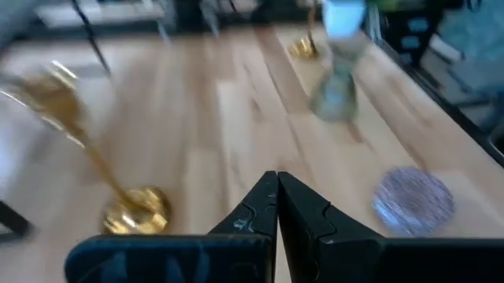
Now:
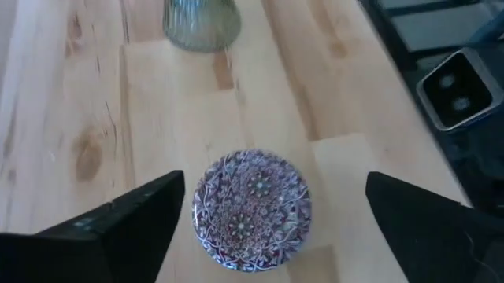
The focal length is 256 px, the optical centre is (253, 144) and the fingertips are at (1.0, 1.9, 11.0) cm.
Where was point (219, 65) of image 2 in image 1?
[352, 129]
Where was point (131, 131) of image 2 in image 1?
[309, 166]
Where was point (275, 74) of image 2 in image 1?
[388, 135]
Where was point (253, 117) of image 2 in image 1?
[383, 158]
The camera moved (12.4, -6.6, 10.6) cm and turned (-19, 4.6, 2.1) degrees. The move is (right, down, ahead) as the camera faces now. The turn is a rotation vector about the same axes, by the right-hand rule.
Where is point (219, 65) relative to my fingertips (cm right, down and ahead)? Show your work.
Same point in image 1: (352, 129)
Lens distortion: small
Without the rotation = (352, 129) rotated by (19, -4.6, -2.1) degrees = (334, 37)
Shift in x = 334 - 219 = 115 px
Pixels from centre = 334 - 253 = 81 px
Depth = (focal length · move right - pixels from centre · move ahead) / shift = (256 · 12.4 - 81 · 10.6) / 115 = (3174.4 - 858.6) / 115 = 2315.8 / 115 = 20.1 cm
Right of the camera = (x - centre x) · depth / focal length = (219 - 253) · 20.1 / 256 = -2.7 cm
Down from the camera = (y - centre y) · depth / focal length = (65 - 144) · 20.1 / 256 = -6.2 cm
Offset = (right, down, depth) - fingertips = (-2.7, -6.2, 20.1) - (1.0, 1.9, 11.0) = (-3.7, -8.1, 9.1) cm
Between the fingers? no
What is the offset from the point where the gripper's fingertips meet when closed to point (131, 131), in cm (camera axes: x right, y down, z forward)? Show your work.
Same point in image 1: (309, 166)
Lens distortion: small
Without the rotation = (309, 166) rotated by (19, -4.6, -2.1) degrees = (288, 78)
Shift in x = 288 - 131 = 157 px
Pixels from centre = 288 - 253 = 35 px
Depth = (focal length · move right - pixels from centre · move ahead) / shift = (256 · 12.4 - 35 · 10.6) / 157 = (3174.4 - 371) / 157 = 2803.4 / 157 = 17.9 cm
Right of the camera = (x - centre x) · depth / focal length = (131 - 253) · 17.9 / 256 = -8.5 cm
Down from the camera = (y - centre y) · depth / focal length = (131 - 144) · 17.9 / 256 = -0.9 cm
Offset = (right, down, depth) - fingertips = (-8.5, -0.9, 17.9) - (1.0, 1.9, 11.0) = (-9.5, -2.8, 6.9) cm
Between the fingers? no
